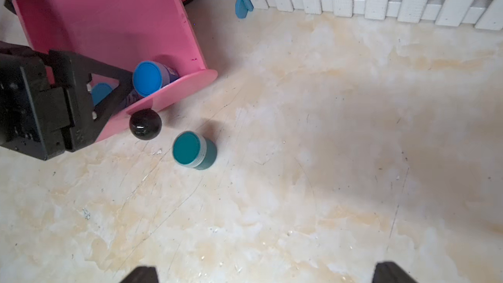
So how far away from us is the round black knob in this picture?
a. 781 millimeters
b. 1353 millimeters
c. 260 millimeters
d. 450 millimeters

c.

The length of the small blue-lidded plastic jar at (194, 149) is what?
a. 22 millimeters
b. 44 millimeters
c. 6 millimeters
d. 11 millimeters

b.

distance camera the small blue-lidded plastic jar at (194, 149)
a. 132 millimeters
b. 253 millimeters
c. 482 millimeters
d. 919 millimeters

b.

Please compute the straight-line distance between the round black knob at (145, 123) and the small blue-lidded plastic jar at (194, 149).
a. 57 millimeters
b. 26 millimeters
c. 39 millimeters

a.

